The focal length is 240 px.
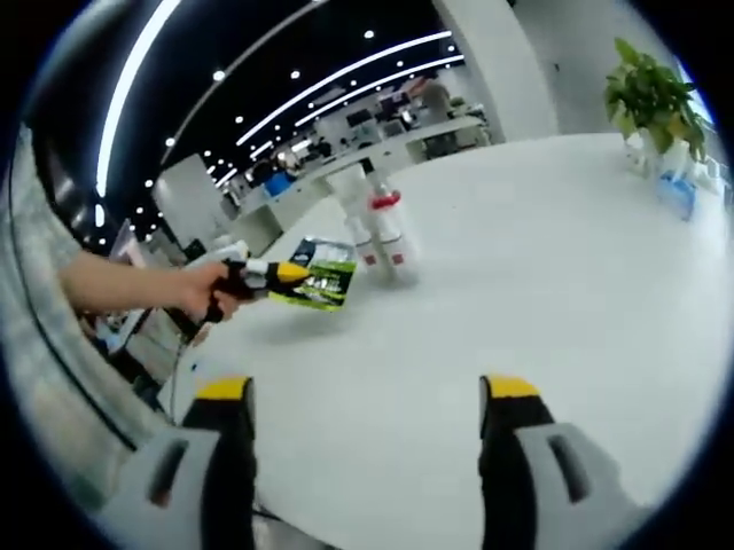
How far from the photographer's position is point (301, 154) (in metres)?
5.16

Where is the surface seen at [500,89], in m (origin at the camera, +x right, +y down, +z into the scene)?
(1.297, -1.787, 1.551)

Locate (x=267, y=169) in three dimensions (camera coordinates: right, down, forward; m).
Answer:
(-1.527, -1.598, 3.219)

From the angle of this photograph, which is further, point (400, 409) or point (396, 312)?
point (396, 312)

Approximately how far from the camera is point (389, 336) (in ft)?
0.96

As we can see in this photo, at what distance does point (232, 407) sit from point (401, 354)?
212 millimetres

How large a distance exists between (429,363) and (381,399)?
0.206 feet

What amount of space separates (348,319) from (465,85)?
19.062 feet

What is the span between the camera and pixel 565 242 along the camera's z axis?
0.26m

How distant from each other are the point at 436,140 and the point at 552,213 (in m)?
3.05

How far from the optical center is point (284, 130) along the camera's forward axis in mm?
4796

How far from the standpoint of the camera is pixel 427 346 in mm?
254

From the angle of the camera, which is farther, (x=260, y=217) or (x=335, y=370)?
(x=260, y=217)

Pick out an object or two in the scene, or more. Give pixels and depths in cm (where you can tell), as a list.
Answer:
- potted plant (648,97)
- bare white table (551,298): 21.7 cm
- flat green-and-white packet (319,275): 35.8 cm

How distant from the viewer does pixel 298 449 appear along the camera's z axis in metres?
0.20

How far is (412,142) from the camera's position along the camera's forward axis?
2086 mm

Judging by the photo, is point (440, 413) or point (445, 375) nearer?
point (440, 413)

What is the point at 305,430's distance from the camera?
222 millimetres
